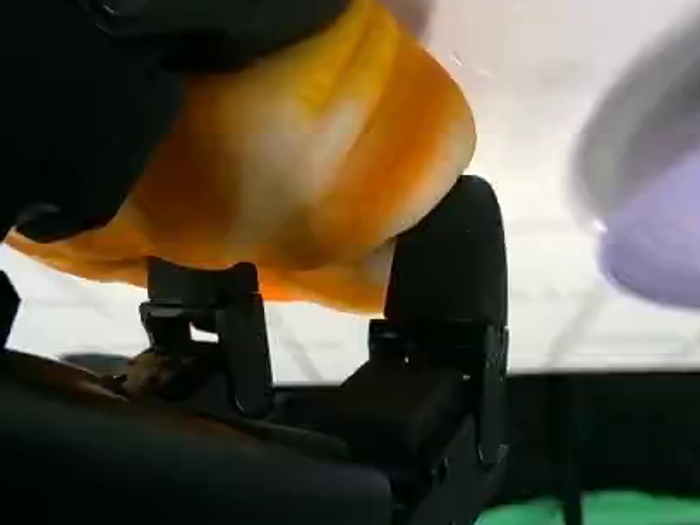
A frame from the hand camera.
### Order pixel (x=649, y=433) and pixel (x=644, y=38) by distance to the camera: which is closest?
Depth-wise, of pixel (x=649, y=433) and pixel (x=644, y=38), the nearer is pixel (x=644, y=38).

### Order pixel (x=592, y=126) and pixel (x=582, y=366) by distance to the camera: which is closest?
Depth-wise, of pixel (x=592, y=126) and pixel (x=582, y=366), the nearer is pixel (x=592, y=126).

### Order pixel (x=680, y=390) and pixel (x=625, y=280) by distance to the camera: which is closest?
Depth-wise, of pixel (x=680, y=390) and pixel (x=625, y=280), the nearer is pixel (x=625, y=280).

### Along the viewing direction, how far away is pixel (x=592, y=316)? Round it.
From the lens, pixel (x=592, y=316) is about 35 centimeters away.

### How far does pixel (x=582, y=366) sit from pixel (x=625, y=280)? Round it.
The straight-line distance between pixel (x=625, y=280) and pixel (x=582, y=366) is 26 centimeters.

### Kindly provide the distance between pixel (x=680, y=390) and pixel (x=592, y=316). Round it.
The distance separating pixel (x=680, y=390) and pixel (x=592, y=316) is roughly 52 centimeters.

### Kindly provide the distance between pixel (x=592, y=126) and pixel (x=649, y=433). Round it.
Between pixel (x=592, y=126) and pixel (x=649, y=433), the distance is 70 centimeters.

